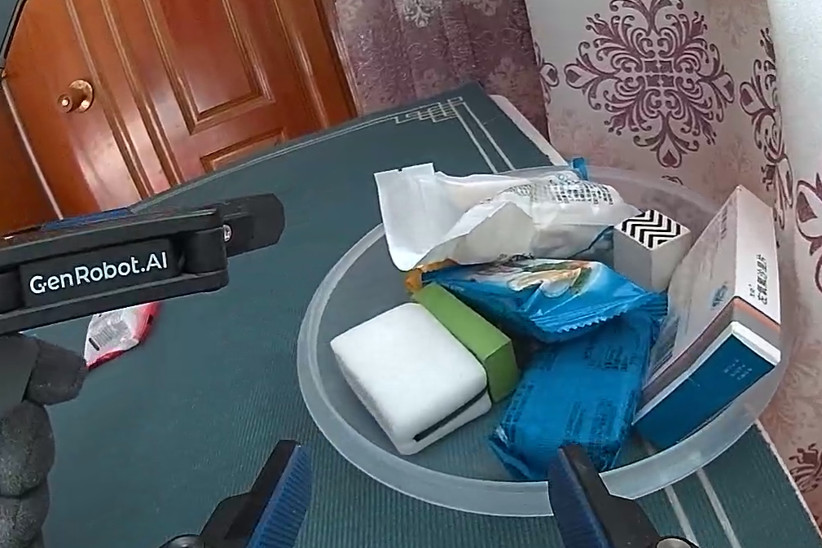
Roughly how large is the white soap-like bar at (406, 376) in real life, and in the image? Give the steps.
Real size ≈ 4.6 cm
Endpoints: (362, 402), (462, 344)
Size in the image = sqrt((462 - 362)^2 + (402 - 344)^2) = 116 px
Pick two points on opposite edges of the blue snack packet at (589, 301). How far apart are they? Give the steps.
Real size ≈ 9.1 cm
Endpoints: (458, 296), (665, 305)
Size in the image = sqrt((665 - 458)^2 + (305 - 296)^2) = 207 px
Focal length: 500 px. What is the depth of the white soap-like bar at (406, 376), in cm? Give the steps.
Depth = focal length * real size / size in the image = 500 * 4.6 / 116 = 19.8 cm
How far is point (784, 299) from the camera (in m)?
0.158
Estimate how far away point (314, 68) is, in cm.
87.2
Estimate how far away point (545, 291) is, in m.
0.189
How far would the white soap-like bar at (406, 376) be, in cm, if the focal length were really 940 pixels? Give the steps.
Depth = focal length * real size / size in the image = 940 * 4.6 / 116 = 37.3 cm
